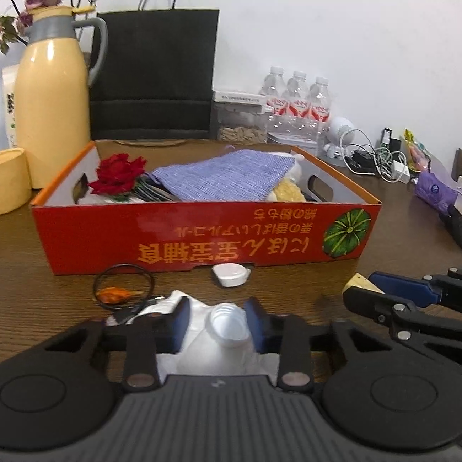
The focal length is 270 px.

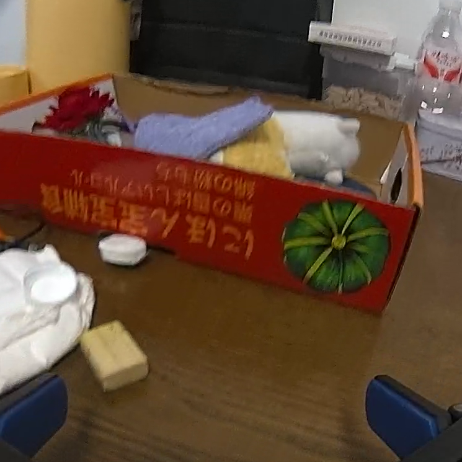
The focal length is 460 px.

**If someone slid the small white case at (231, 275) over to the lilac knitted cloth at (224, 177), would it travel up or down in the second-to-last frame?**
up

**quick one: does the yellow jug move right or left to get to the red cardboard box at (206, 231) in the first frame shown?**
right

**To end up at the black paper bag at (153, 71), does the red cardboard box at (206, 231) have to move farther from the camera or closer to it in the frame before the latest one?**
farther

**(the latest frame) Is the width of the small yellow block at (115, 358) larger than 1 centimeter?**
Yes.

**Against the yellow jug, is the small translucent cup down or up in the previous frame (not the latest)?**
down

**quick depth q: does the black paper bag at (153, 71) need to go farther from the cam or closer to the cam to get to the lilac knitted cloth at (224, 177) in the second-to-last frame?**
closer

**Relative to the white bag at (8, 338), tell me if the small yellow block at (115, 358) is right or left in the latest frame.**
right

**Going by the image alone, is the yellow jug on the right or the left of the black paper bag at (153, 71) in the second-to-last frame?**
left

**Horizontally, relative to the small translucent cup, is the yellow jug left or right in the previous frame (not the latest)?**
left

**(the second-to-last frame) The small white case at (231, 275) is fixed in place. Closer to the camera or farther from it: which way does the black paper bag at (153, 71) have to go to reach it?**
closer

